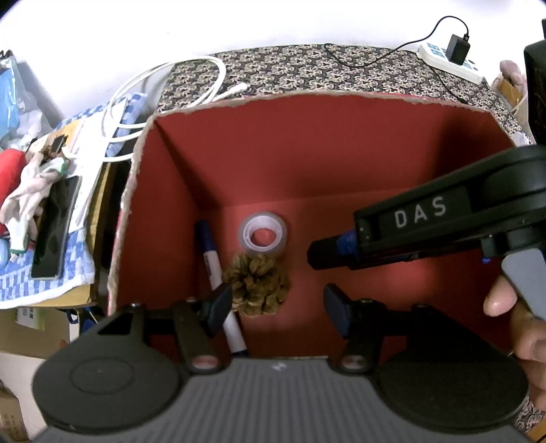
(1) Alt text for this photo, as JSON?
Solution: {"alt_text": "A black gripper over a red-lined box holding a pine cone, a roll of tape and a marker"}
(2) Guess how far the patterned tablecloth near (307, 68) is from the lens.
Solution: 39.7 centimeters
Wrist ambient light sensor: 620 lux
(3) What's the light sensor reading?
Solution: The wrist ambient light sensor reads 620 lux.
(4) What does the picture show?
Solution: A hand-held black gripper reaches into an open red-lined box containing a pine cone, a tape roll and a blue-and-white marker.
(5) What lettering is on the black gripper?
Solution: White "umi" lettering
